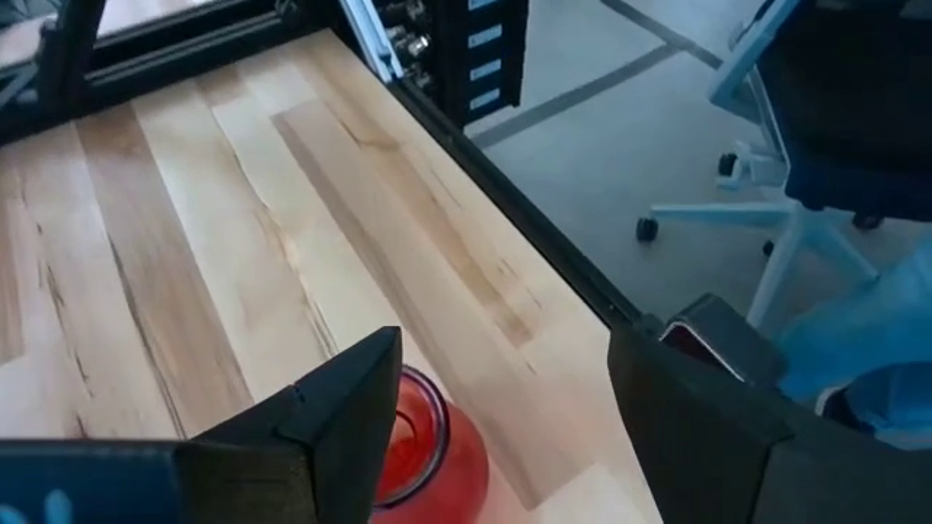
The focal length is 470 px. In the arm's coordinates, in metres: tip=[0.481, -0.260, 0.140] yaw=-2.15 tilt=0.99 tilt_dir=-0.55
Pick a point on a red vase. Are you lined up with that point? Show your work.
Red vase: at (423, 444)
Where the gripper would land if lowered vertically: (506, 488)
Offset right in the image ≈ -0.026 m
Offset up in the image ≈ -0.008 m, ignoring height (the point only appears above the landing spot because of the viewpoint)
Image right, in the arm's axes = (cos(yaw), sin(yaw)) = (cos(-2.15), sin(-2.15)) = (-0.547, -0.837)
Image up, in the arm's axes = (-sin(yaw), cos(yaw)) = (0.837, -0.547)
Move = offset right × image right + offset up × image up = -0.026 × (-0.547, -0.837) + (-0.008) × (0.837, -0.547) = (0.008, 0.026) m
Goal = tip + move = (0.481, -0.260) + (0.008, 0.026) = (0.489, -0.234) m
Distance to move = √(0.008² + 0.026²) = 0.027 m
Lined up (within 0.02 m)? 0.027 ≥ 0.02, so no
